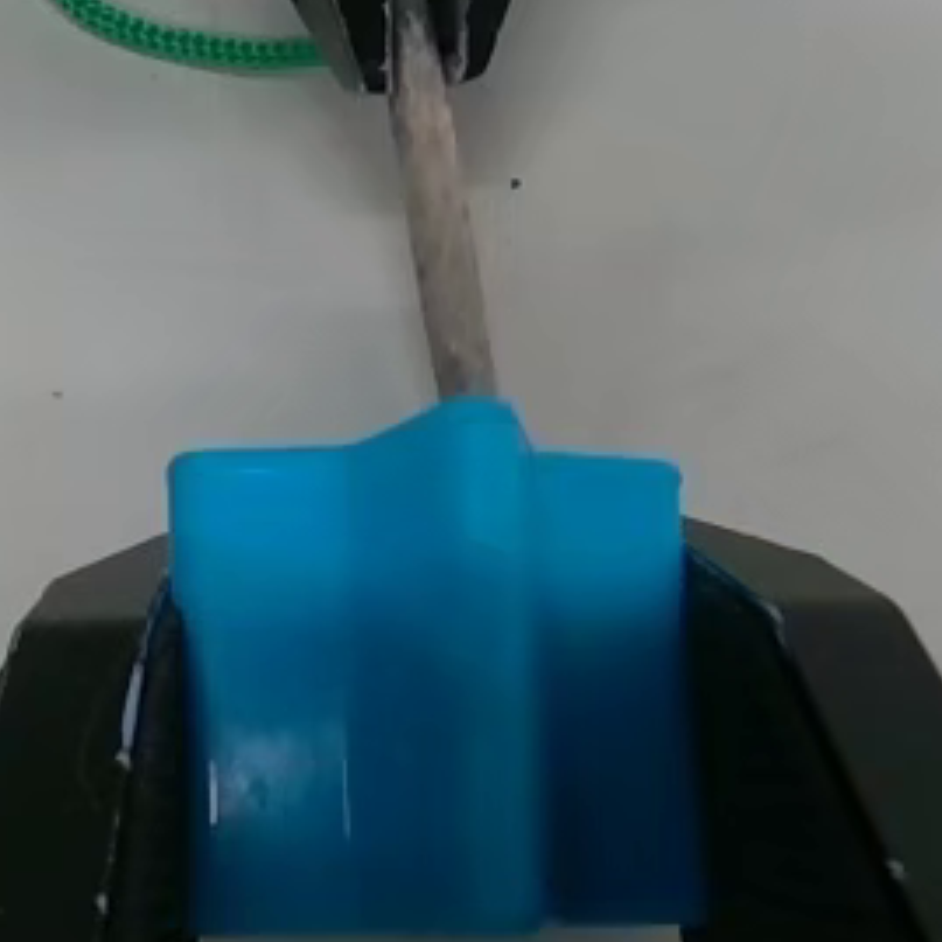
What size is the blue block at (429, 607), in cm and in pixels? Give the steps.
True size ≈ 2.9 cm
Endpoints: (418, 416), (448, 934)
Size in the image = √((448 − 418)² + (934 − 416)²) = 519 px
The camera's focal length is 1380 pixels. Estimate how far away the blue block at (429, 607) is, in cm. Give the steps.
Distance from the camera = focal length × true size / size in the image = 1380 × 2.9 / 519 = 7.7 cm
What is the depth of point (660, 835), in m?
0.078
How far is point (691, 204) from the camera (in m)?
0.112
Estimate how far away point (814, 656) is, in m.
0.070
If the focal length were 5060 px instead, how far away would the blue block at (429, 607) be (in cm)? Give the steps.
Distance from the camera = focal length × true size / size in the image = 5060 × 2.9 / 519 = 28.3 cm
